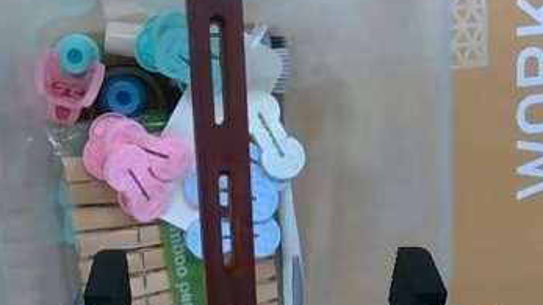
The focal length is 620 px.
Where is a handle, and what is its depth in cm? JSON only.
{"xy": [291, 258], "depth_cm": 39.3}
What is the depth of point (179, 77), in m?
0.33
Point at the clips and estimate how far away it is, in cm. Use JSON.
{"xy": [136, 157], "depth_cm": 32.6}
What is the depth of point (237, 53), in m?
0.20
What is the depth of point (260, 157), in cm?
33.9
